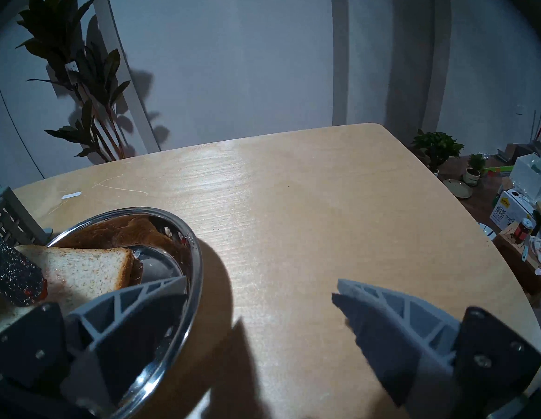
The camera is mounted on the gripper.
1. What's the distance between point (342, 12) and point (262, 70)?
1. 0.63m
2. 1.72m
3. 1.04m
1. 0.63m
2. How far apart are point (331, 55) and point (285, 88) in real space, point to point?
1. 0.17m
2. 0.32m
2. 0.32m
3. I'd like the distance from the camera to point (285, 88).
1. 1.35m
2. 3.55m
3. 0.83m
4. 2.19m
1. 1.35m
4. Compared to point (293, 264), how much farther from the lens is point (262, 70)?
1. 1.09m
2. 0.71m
1. 1.09m
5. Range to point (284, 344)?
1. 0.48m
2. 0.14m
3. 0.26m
2. 0.14m
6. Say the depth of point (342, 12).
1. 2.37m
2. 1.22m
2. 1.22m
